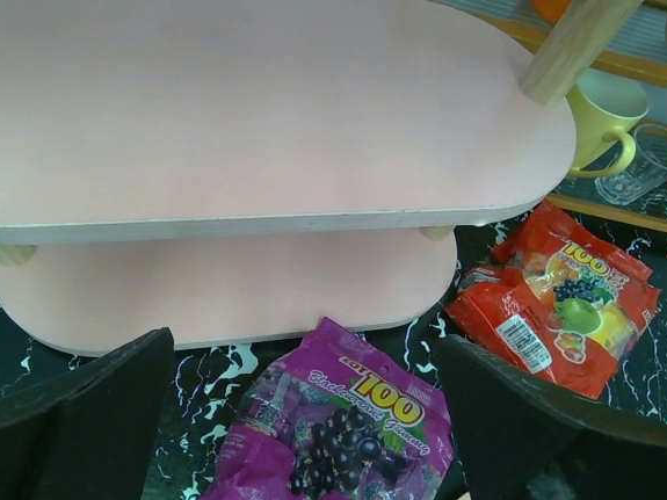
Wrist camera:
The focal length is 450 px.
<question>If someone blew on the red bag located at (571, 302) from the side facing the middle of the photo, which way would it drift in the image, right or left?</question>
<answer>Right.</answer>
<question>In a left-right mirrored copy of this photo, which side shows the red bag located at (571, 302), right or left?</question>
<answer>Left.</answer>
